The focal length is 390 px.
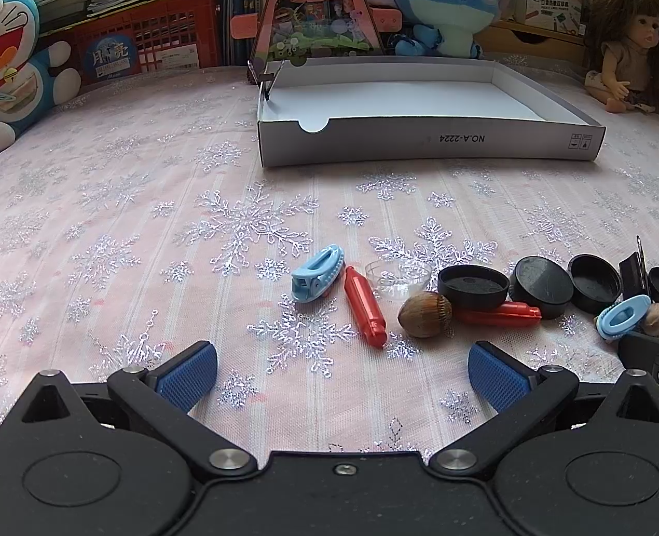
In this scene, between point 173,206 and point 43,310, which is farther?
point 173,206

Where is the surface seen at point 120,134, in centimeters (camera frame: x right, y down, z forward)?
(-22.0, -13.6, 34.5)

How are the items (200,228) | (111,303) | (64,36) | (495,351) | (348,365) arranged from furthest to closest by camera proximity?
(64,36) → (200,228) → (111,303) → (348,365) → (495,351)

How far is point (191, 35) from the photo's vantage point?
0.483m

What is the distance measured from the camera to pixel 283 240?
213mm

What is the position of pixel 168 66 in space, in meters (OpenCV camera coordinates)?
(-0.256, -0.311, 0.511)

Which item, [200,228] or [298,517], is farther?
[200,228]

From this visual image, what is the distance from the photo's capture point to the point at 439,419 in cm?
13.3

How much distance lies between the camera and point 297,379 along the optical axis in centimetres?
14.9

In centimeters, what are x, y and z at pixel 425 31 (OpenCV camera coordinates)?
(12.4, -30.9, 43.1)

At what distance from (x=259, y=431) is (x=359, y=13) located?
1.553 ft

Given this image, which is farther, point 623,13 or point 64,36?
point 64,36

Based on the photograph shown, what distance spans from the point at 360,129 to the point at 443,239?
100mm

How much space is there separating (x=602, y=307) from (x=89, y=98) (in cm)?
64.8

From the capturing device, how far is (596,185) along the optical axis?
26.1cm

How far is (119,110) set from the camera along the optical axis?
15.96 inches

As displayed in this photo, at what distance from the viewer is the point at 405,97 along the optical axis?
0.391 m

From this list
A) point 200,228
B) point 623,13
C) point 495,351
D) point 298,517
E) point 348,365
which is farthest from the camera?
point 623,13

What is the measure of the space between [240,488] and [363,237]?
0.171 m

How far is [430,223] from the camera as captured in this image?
0.222 meters

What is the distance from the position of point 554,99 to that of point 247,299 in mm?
374

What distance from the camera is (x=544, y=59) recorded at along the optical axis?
20.21 inches
